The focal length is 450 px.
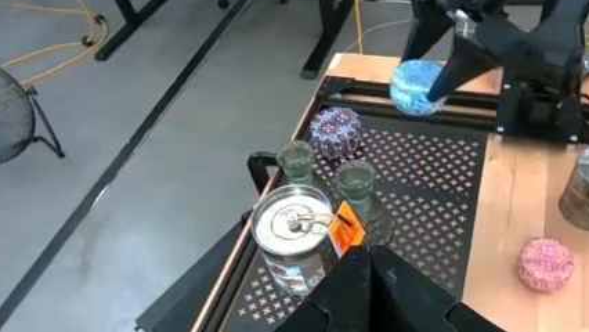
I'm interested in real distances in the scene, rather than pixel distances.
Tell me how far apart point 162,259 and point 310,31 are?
1.560 metres

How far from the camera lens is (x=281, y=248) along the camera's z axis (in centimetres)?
38.5

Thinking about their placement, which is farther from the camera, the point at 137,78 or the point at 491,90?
the point at 137,78

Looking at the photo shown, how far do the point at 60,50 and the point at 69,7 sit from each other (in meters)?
0.575

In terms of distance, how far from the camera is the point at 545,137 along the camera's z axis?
0.669 meters

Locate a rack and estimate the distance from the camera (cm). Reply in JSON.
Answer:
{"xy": [421, 166], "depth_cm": 52.9}

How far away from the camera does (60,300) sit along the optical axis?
165.9 cm

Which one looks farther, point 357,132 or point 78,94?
point 78,94

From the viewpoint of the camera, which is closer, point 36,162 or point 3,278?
point 3,278

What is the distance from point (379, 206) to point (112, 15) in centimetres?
314.9

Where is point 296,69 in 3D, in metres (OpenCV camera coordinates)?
(0.016, -0.500, 2.369)

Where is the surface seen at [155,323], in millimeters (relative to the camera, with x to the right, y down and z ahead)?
(-308, 351, 1001)

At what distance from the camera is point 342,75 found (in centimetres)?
89.8

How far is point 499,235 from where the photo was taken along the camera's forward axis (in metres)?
0.594

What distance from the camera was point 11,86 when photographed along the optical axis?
6.944ft

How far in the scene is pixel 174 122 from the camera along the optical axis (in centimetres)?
225.5

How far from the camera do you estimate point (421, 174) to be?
20.50 inches

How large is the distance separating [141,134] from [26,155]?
0.588 metres
